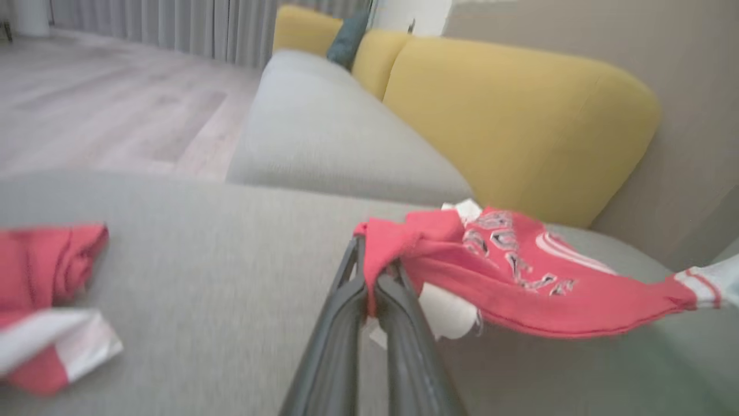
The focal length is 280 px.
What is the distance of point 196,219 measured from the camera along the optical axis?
27.5cm

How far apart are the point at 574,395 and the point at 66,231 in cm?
39.3

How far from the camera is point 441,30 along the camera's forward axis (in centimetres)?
164.6

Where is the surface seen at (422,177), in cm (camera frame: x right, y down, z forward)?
(12.0, -9.7, 63.6)

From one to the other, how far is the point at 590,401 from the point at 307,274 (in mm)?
249

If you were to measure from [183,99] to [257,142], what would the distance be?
5.036 feet

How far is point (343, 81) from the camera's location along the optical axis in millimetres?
1466

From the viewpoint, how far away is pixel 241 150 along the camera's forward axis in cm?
56.4

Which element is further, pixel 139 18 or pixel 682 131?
pixel 139 18

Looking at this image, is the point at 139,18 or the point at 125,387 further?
the point at 139,18

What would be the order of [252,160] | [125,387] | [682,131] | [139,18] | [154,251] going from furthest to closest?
[139,18]
[682,131]
[252,160]
[154,251]
[125,387]

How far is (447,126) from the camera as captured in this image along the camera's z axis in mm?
913

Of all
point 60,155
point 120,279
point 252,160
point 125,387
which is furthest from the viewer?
point 60,155

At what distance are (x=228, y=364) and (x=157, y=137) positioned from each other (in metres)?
1.385

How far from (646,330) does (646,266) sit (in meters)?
0.269

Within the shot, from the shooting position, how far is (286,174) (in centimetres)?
52.3

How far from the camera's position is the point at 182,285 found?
0.674 feet

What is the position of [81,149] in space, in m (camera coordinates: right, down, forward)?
(-1.029, -0.254, 0.961)

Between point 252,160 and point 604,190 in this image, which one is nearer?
point 252,160

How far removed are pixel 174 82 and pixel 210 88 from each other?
8.99 inches

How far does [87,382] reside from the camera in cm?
14.1

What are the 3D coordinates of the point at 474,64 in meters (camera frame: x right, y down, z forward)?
(0.317, -0.468, 0.837)

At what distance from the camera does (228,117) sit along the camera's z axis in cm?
162.6
